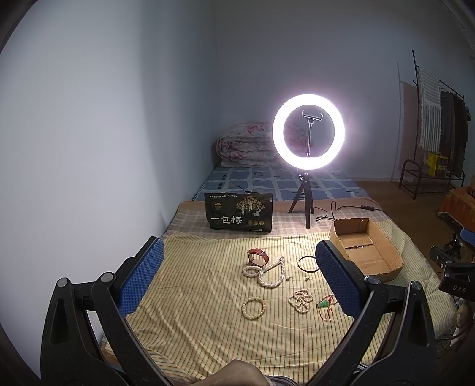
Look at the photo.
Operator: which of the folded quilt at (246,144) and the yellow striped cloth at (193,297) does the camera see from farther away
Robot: The folded quilt lies farther out.
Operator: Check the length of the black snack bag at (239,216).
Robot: 0.243 metres, roughly.
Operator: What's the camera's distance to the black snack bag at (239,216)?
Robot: It's roughly 0.642 metres from the lens.
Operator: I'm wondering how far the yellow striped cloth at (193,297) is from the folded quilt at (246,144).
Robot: That's roughly 1.165 metres.
